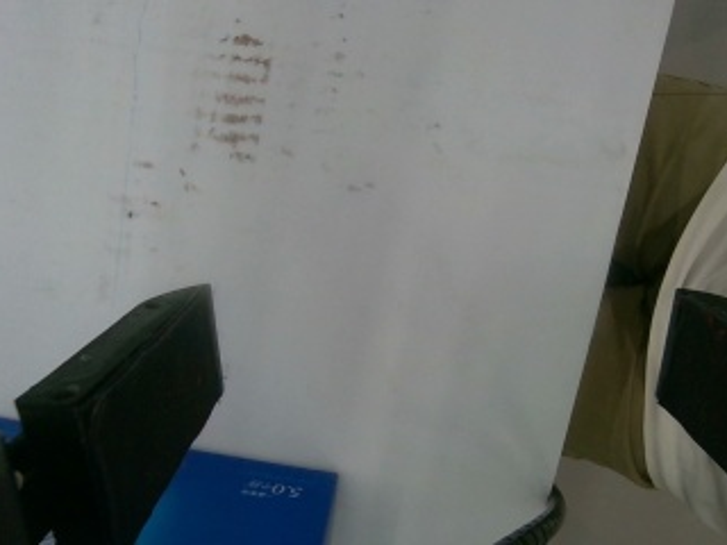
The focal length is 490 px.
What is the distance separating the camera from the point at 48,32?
0.969ft

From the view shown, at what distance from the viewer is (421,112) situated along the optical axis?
0.945ft

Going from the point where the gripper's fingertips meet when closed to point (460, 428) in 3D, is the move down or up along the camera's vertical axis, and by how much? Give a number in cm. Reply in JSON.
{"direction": "down", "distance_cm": 9.2}

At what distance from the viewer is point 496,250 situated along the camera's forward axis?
0.967ft

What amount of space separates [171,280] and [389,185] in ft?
0.479

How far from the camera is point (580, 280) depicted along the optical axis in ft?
0.963

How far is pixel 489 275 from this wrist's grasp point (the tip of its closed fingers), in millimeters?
195

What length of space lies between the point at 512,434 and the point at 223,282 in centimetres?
20.4

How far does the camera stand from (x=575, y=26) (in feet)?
0.911

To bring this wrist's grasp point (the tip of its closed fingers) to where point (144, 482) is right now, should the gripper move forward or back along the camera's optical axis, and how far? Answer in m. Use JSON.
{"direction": "back", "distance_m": 0.039}

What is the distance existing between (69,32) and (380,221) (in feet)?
0.700

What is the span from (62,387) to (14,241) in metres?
0.305

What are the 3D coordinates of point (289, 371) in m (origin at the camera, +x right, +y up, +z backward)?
(-0.046, -0.062, -0.310)

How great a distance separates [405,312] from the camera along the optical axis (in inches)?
11.93

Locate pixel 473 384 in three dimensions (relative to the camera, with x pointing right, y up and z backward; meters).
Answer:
(0.069, -0.071, -0.306)

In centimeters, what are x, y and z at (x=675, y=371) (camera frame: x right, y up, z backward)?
(5.8, -1.8, -8.8)

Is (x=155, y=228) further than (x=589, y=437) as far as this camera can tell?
No

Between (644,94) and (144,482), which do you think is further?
(644,94)

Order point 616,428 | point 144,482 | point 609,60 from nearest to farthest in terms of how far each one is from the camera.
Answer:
point 144,482
point 609,60
point 616,428

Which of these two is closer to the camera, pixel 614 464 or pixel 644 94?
pixel 644 94

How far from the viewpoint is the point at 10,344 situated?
0.318 meters

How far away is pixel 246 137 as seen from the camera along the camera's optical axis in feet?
0.968

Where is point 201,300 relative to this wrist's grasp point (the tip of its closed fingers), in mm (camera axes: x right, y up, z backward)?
(-46, 1, 21)

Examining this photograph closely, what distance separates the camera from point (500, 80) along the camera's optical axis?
283 millimetres

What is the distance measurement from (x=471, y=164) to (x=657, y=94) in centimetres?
20.7

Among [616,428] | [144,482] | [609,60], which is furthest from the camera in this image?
[616,428]
